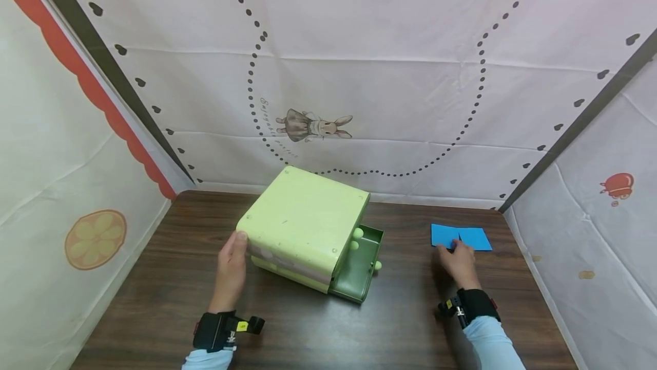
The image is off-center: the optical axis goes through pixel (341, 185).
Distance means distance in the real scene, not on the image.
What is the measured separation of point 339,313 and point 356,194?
0.990 ft

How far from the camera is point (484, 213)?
76.5cm

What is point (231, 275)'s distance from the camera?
0.433 metres

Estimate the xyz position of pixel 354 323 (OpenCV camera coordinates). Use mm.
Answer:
(28, 332, 541)

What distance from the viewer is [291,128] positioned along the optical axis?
1.898ft

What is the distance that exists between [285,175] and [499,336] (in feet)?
1.662

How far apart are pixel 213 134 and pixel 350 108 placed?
333mm

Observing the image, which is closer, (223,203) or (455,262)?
(455,262)

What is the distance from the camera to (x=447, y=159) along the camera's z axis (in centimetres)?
64.7

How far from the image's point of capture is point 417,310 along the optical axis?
56.8cm

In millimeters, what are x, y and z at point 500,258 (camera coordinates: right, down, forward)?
(416, 213, 654)

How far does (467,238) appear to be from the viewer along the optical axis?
27.06 inches

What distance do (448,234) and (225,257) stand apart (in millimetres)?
563

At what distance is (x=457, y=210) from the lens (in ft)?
2.602

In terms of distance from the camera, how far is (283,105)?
0.531 metres

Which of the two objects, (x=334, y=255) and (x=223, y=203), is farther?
(x=223, y=203)

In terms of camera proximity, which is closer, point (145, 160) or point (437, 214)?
point (145, 160)

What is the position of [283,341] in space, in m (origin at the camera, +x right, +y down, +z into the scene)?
(-0.119, 0.356, 0.513)

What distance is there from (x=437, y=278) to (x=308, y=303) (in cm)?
32.0

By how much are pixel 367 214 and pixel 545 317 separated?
492 millimetres

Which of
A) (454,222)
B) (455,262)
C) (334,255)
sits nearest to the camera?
(334,255)

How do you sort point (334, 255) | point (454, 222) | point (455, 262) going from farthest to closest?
point (454, 222) → point (455, 262) → point (334, 255)

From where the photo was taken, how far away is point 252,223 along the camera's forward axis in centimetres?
44.4
